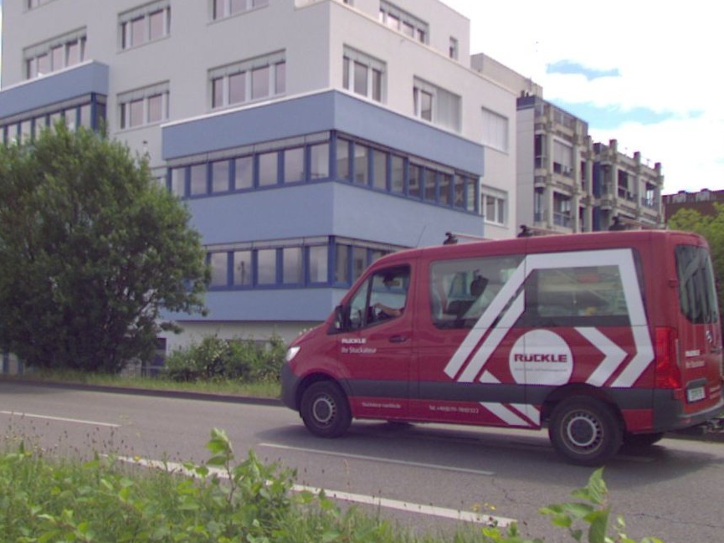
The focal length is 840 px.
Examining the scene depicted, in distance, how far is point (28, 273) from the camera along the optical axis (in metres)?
18.3

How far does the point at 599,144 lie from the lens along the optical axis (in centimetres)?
6952

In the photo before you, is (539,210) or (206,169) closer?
(206,169)

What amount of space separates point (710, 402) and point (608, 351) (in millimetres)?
988

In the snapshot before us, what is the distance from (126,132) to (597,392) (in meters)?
32.5

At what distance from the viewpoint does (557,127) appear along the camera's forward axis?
199 ft

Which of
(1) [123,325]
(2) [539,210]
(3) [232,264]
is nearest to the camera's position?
(1) [123,325]

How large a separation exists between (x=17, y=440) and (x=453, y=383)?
212 inches

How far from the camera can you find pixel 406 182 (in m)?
33.7

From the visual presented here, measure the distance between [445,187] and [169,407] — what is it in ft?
88.9

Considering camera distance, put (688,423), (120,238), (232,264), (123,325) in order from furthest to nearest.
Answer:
(232,264), (123,325), (120,238), (688,423)

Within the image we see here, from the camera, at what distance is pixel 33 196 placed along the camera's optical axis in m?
18.0

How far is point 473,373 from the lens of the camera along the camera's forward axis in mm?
9201

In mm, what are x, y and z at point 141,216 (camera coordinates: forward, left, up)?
(18499, 4981, 1227)

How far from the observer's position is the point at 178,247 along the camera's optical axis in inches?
751

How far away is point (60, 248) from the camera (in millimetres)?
18580

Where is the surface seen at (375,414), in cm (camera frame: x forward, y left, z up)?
(1000, -14, -166)

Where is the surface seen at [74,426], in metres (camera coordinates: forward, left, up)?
(11.33, 4.05, -2.12)

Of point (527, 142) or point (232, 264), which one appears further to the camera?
point (527, 142)

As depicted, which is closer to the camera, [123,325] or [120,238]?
[120,238]

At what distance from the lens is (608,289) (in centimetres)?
836

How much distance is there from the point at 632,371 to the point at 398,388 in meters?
2.66

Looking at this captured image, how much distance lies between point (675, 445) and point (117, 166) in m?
14.4
